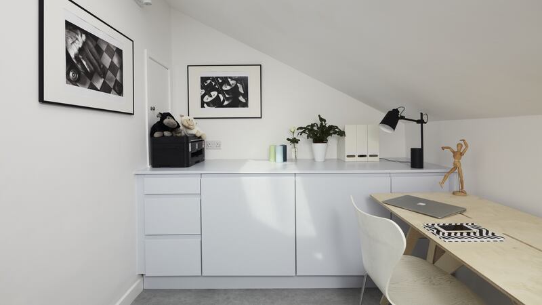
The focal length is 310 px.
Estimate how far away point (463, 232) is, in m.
1.264
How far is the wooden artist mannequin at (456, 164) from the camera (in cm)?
200.6
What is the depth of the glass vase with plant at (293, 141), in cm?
300.0
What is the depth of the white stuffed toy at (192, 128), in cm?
263.0
